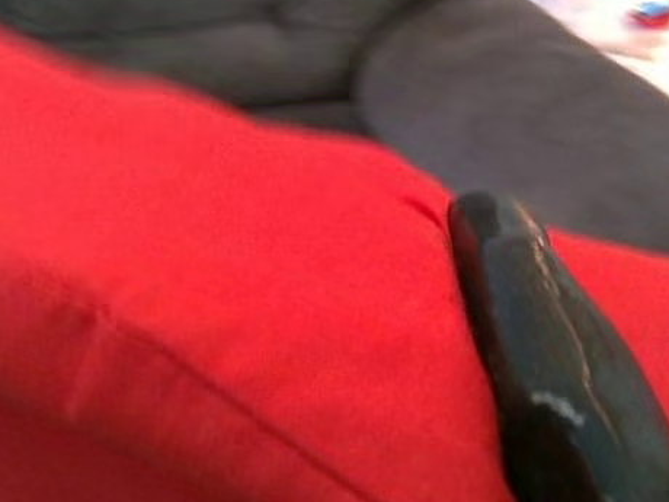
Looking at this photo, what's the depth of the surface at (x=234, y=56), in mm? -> Its depth is about 861 millimetres.
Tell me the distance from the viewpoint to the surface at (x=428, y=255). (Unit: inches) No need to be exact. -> I'd say 3 inches.
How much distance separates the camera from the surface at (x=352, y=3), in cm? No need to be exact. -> Its depth is about 85 centimetres.
